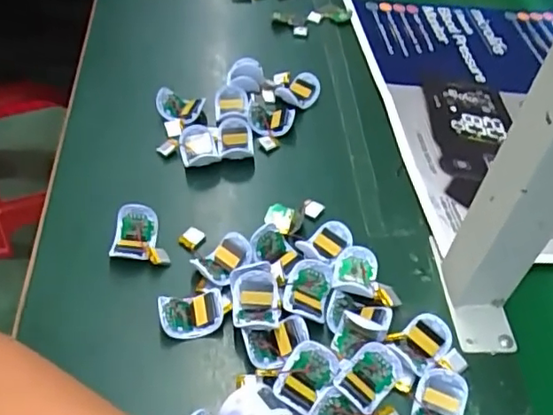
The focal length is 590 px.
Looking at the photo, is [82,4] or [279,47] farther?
[82,4]

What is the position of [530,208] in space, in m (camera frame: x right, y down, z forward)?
(0.142, 0.001, 0.327)

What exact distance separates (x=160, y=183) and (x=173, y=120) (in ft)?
0.22

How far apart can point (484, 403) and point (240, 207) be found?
225 millimetres

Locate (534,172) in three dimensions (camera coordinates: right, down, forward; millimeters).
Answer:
(134, -18, 305)

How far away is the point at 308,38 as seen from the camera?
62.7 centimetres

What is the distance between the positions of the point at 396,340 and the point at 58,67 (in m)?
0.81

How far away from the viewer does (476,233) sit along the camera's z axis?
374mm

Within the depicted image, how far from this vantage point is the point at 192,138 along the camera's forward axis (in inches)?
19.85

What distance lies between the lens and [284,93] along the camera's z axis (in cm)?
54.7

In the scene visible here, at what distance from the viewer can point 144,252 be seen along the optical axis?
16.50 inches

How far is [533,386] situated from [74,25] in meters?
0.82

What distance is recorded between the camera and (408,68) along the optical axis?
0.60 meters

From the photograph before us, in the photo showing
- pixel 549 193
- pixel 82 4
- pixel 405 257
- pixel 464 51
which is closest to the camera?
pixel 549 193

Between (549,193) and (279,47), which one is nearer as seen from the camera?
(549,193)

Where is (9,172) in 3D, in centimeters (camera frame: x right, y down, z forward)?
(-72.8, -9.5, 159.6)

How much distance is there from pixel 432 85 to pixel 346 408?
1.122ft

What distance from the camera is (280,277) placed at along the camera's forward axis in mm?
417

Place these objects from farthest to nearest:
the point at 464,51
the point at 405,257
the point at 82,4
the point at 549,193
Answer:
1. the point at 82,4
2. the point at 464,51
3. the point at 405,257
4. the point at 549,193

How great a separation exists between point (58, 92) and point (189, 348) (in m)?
0.79

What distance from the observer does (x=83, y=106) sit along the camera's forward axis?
54.7cm

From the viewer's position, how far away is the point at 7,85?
40.27 inches

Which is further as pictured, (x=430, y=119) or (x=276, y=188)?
(x=430, y=119)
